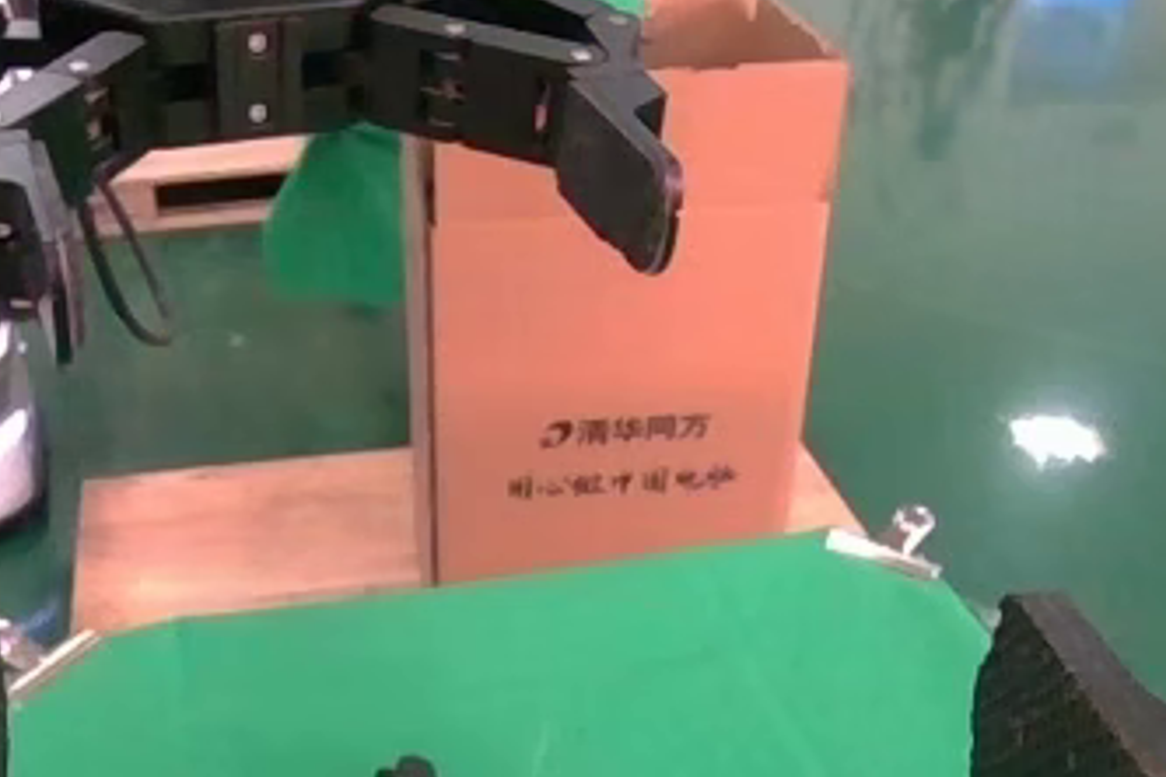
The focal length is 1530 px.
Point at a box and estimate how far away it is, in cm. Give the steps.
Position in the image: (614, 379)
Opposite edges: (407, 289), (820, 274)
Size in the image = √((820 − 407)² + (289 − 274)²) = 413 px
True size ≈ 41.3 cm
Distance from the camera = focal length × true size / size in the image = 1530 × 41.3 / 413 = 153.0 cm
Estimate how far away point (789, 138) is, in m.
1.44
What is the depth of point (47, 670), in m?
0.92
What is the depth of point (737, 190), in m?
1.47
